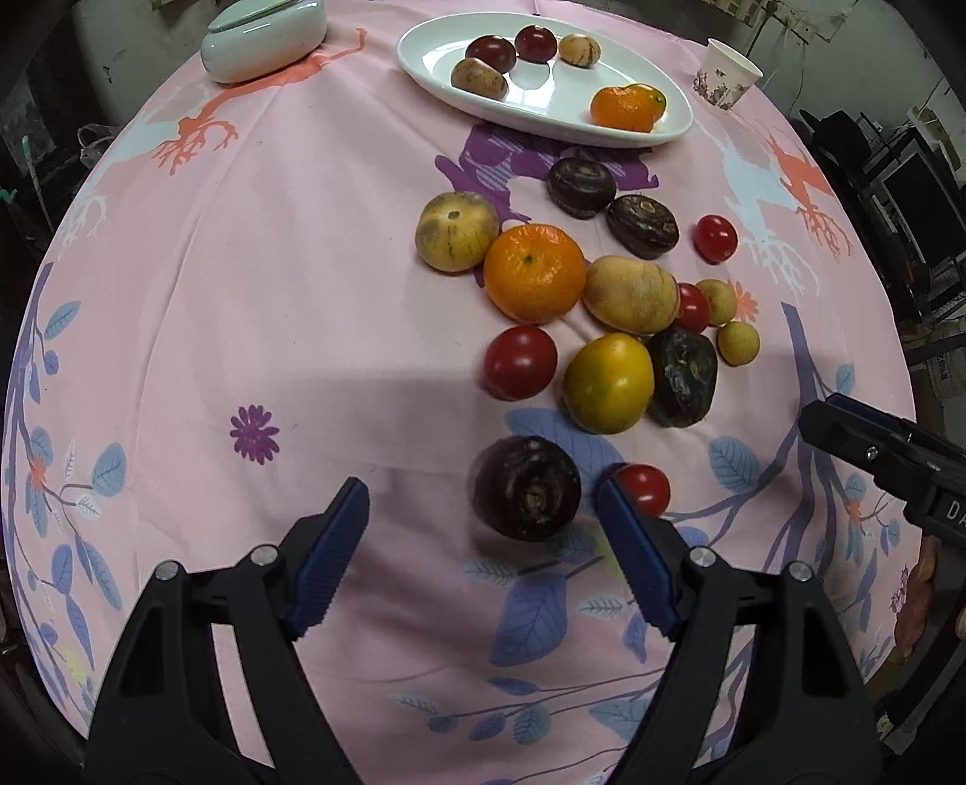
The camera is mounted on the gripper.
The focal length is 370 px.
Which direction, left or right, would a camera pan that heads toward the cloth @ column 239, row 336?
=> left
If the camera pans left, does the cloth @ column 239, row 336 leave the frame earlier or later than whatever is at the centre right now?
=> later
